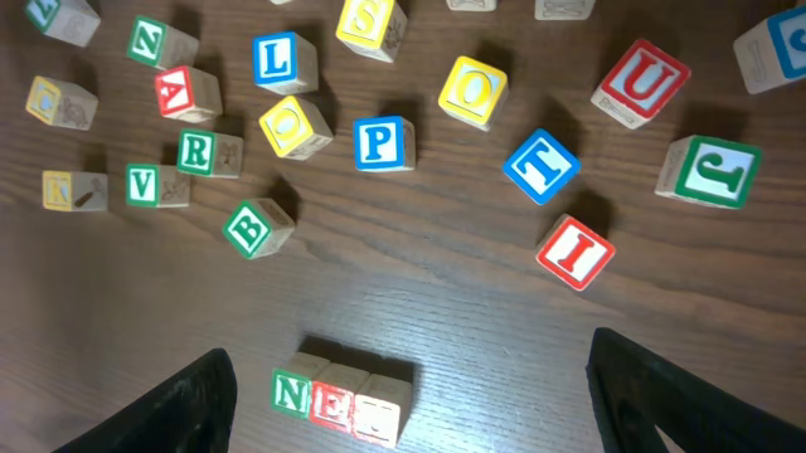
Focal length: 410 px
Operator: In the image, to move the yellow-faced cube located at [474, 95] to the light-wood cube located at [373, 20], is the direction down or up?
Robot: Up
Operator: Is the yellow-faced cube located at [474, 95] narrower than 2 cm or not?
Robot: No
